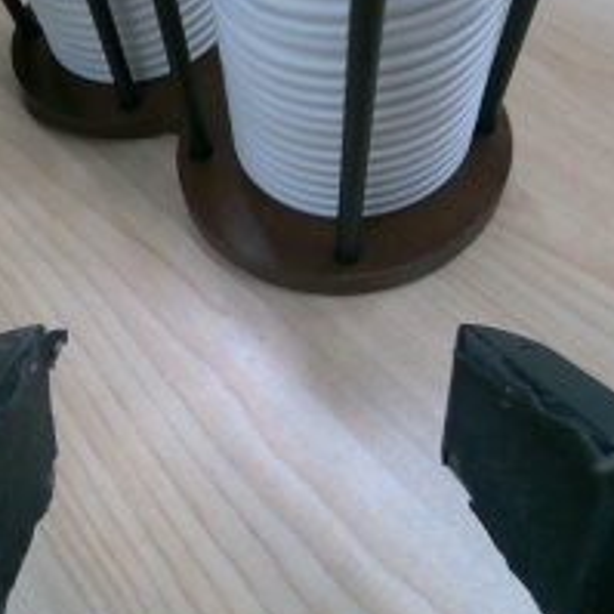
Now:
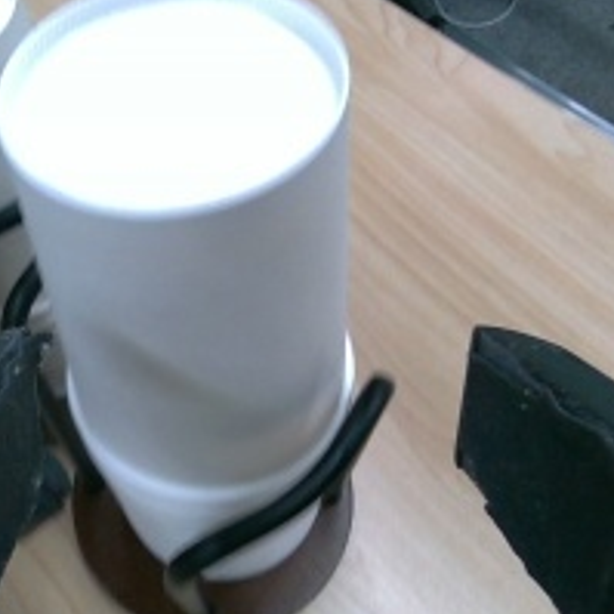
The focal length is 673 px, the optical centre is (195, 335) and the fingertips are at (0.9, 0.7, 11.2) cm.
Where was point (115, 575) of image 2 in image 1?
[244, 245]
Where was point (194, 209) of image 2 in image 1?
out of view
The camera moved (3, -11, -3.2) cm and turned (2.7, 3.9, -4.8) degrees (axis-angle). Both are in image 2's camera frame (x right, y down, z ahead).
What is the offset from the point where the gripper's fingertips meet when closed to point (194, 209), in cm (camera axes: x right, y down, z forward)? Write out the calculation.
Match in image 1: out of view, so can't triangulate
Depth by eye ≈ 10.5 cm
Right of the camera = (x - centre x) * depth / focal length = (194 - 195) * 10.5 / 673 = 0.0 cm
Down from the camera = (y - centre y) * depth / focal length = (209 - 335) * 10.5 / 673 = -2.0 cm
Offset = (right, down, depth) - fingertips = (0.0, -2.0, 10.5) - (0.9, 0.7, 11.2) = (-0.9, -2.7, -0.7) cm
Between the fingers? no
